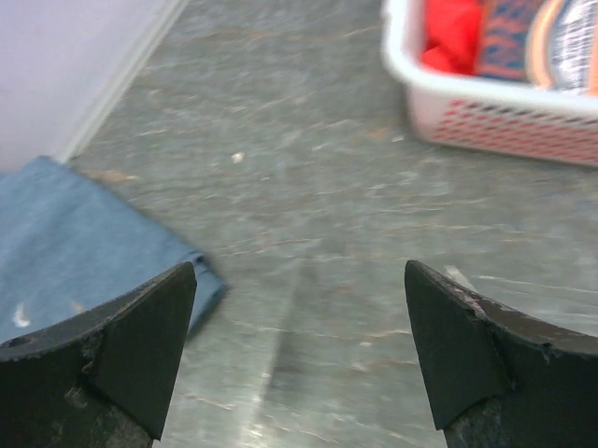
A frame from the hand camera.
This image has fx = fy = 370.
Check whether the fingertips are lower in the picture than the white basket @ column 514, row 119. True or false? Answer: True.
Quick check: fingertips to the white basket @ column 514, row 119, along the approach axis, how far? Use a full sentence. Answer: The forward offset of the white basket from the gripper's fingertips along the approach axis is 12.5 centimeters.
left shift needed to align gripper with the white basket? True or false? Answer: False.
